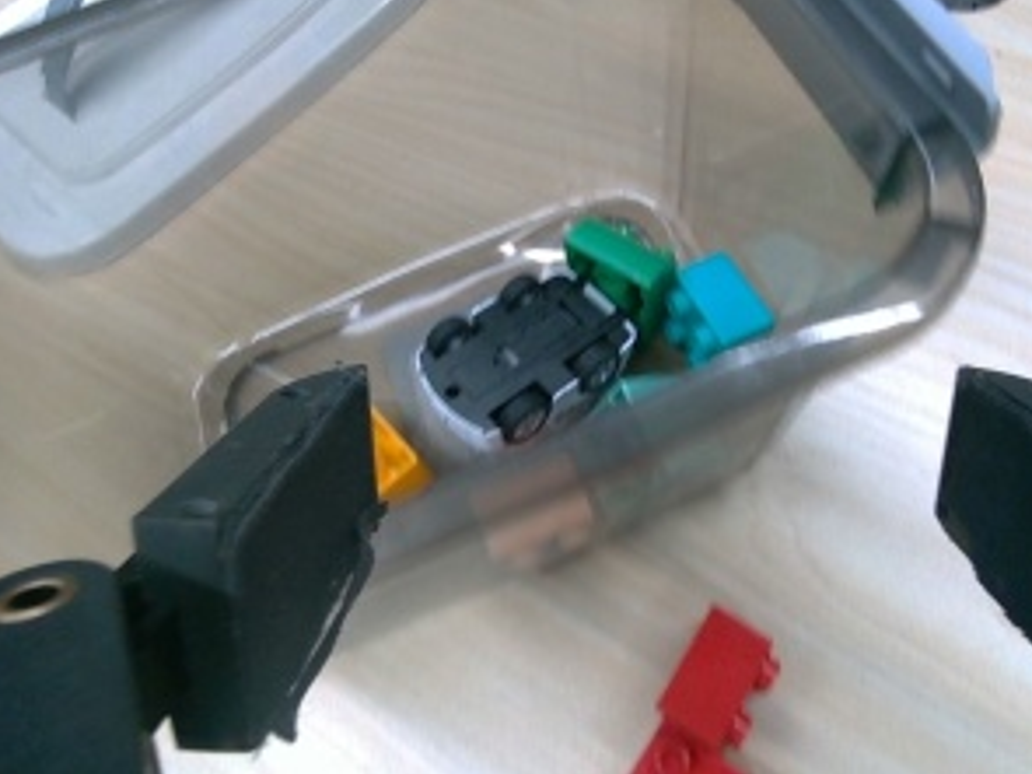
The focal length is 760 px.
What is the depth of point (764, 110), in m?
0.201
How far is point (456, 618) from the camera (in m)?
0.243
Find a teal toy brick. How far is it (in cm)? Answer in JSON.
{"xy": [722, 316], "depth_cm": 24.1}
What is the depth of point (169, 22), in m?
0.195
